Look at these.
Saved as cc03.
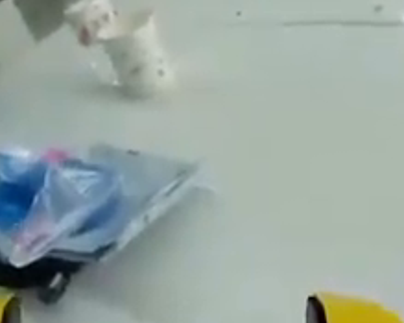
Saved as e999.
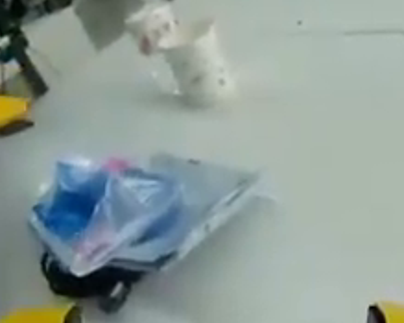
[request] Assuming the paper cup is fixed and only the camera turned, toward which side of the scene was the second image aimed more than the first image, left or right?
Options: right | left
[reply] left
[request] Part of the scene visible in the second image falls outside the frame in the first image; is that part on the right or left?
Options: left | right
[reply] left
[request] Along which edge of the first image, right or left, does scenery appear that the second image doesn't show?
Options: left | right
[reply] right
